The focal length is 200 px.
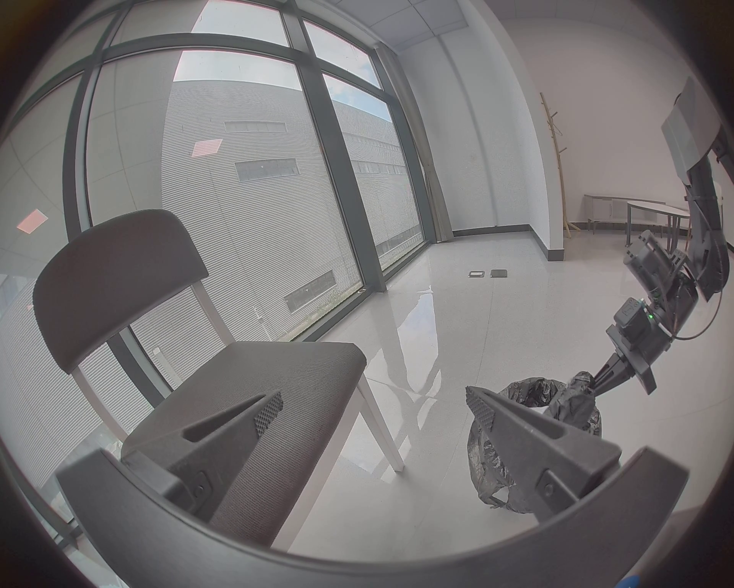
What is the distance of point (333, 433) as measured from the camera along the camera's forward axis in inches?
7.12

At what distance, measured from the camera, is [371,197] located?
1.691m

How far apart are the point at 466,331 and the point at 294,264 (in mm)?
1000

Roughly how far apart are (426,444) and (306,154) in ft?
5.412

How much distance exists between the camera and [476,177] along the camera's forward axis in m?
2.173

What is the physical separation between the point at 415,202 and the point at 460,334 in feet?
6.972

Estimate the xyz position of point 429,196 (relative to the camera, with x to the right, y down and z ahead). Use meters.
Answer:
(0.837, -1.289, 2.406)

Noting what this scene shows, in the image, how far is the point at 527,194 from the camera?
1.829m

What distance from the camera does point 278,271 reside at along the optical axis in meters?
1.043

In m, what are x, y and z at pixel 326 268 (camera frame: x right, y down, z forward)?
(-0.276, -0.176, 1.327)

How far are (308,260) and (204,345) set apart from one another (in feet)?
2.450

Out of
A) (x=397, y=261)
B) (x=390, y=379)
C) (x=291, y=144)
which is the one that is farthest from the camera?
(x=397, y=261)

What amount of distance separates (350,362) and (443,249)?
7.576 feet

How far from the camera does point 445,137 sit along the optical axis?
209.9 cm

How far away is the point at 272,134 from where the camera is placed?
93.7cm

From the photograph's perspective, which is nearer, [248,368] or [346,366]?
[346,366]

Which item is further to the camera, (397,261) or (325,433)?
(397,261)

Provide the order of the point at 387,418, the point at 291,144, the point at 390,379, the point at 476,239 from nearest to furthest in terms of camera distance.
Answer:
1. the point at 387,418
2. the point at 390,379
3. the point at 291,144
4. the point at 476,239

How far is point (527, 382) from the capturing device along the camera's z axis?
0.308 metres

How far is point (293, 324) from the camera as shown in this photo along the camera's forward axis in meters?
1.116

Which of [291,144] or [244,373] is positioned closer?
[244,373]

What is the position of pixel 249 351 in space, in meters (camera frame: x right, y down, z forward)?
(-0.233, 0.115, 0.349)

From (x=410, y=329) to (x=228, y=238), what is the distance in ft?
3.384
